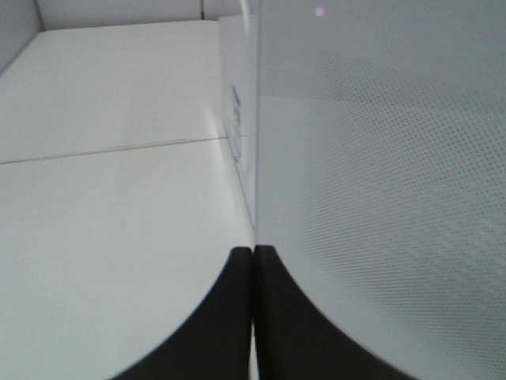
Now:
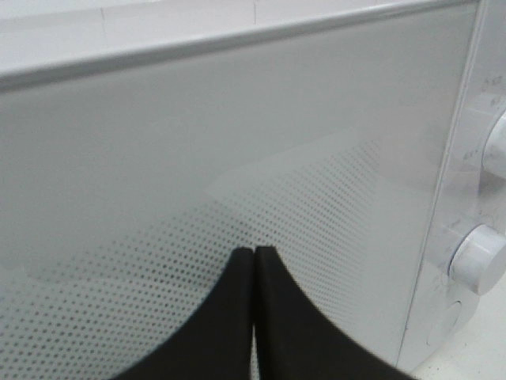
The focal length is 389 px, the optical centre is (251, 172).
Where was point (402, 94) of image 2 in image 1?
out of view
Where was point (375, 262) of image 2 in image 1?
out of view
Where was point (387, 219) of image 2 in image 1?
out of view
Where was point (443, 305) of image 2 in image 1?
out of view
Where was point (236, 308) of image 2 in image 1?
on the gripper
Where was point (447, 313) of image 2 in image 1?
out of view
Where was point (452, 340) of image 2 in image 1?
out of view
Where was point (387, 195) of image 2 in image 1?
out of view
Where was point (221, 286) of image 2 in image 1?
on the gripper
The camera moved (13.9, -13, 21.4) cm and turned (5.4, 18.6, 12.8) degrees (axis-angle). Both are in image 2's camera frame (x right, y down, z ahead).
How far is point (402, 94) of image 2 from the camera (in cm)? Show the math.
Match in image 1: out of view, so can't triangulate
Estimated depth ≈ 16.0 cm
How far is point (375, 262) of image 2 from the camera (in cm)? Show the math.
Match in image 1: out of view, so can't triangulate
Estimated depth ≈ 19.2 cm
